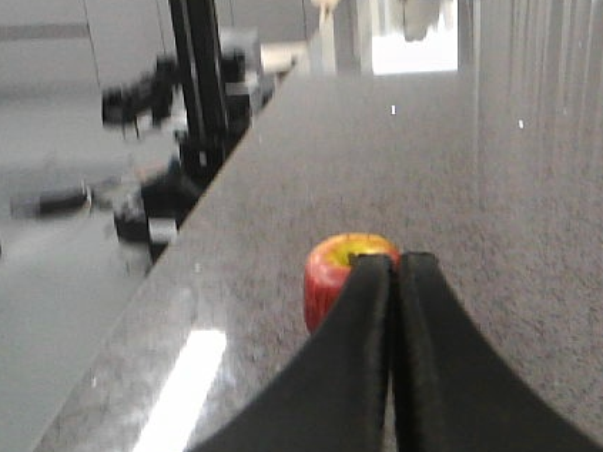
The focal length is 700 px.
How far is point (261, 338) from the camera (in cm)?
47.5
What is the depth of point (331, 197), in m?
0.683
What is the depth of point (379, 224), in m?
0.620
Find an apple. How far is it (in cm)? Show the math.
Location: (331, 258)
Endpoints: (303, 297), (378, 235)
Apparent span = sqrt((378 - 303)**2 + (297 - 235)**2) = 97 px
Actual span ~ 6.4 cm
Depth = focal length * actual span / apparent span = 700 * 6.4 / 97 = 46.2 cm
